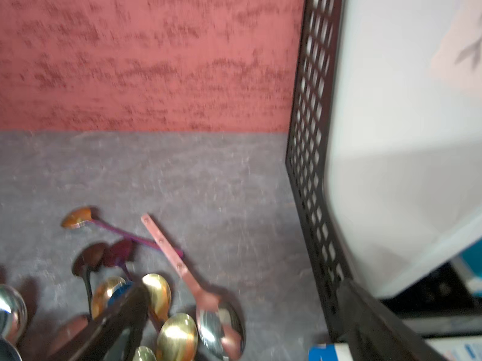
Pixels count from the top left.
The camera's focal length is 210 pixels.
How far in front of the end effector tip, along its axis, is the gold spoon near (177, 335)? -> Looks like 5.4 centimeters.
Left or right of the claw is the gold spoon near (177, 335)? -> Easy: left.
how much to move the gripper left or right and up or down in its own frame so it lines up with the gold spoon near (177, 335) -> Shift 6.4 centimeters left and 13.1 centimeters down.
